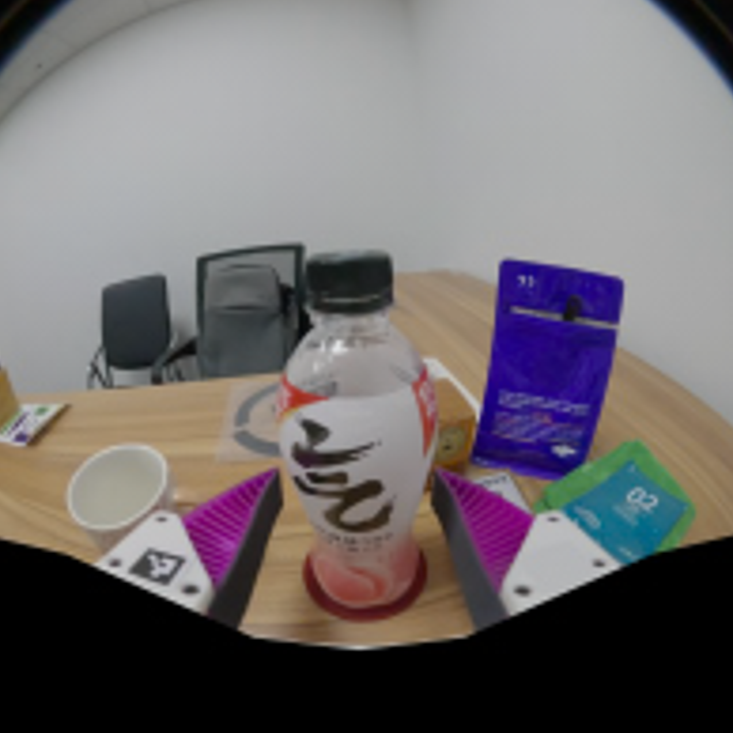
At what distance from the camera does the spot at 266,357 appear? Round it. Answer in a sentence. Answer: The spot at 266,357 is at a depth of 102 centimeters.
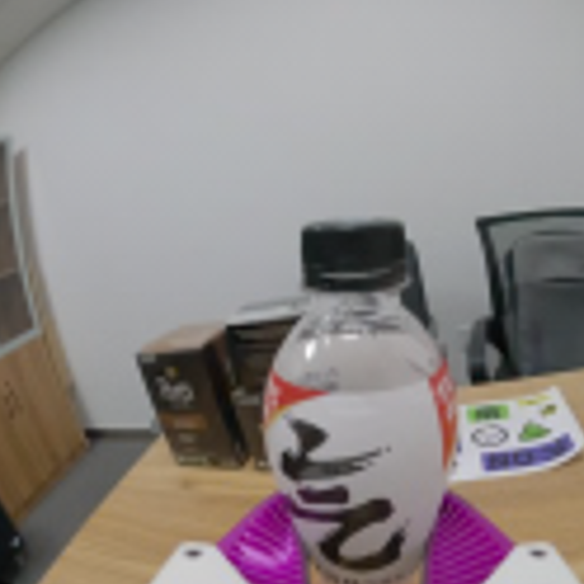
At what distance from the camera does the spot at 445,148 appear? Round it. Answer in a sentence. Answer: The spot at 445,148 is at a depth of 140 centimeters.
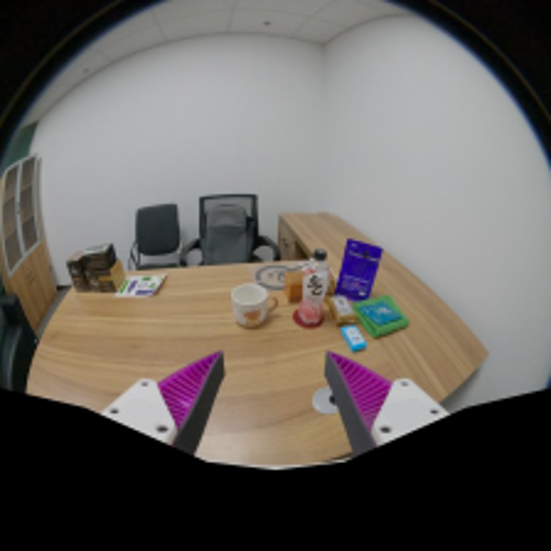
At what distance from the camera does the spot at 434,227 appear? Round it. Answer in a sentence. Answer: The spot at 434,227 is at a depth of 76 centimeters.
